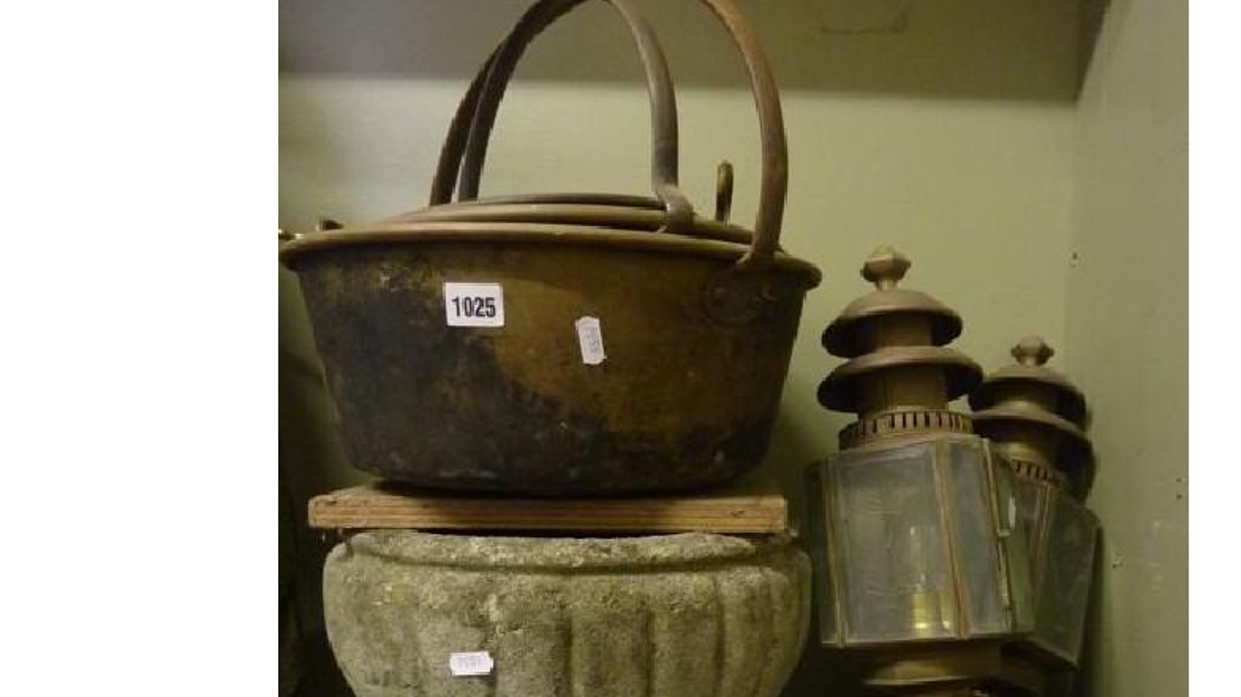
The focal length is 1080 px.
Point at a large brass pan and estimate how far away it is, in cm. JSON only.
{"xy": [562, 304], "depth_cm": 65.7}
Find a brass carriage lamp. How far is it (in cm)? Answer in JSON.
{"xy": [914, 519], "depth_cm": 75.4}
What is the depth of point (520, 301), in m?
0.656
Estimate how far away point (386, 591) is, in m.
0.683
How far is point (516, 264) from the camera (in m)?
0.653
